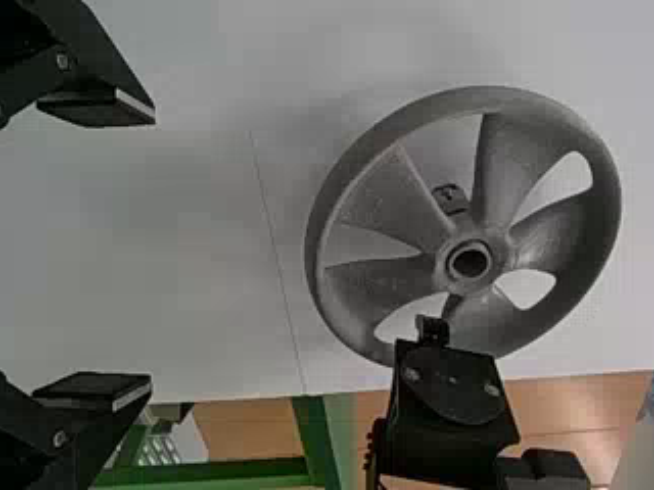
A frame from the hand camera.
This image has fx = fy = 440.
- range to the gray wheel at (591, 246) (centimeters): 40.7
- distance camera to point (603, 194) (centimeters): 37.3
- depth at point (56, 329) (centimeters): 59.7
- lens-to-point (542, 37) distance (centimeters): 38.7
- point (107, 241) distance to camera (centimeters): 52.2
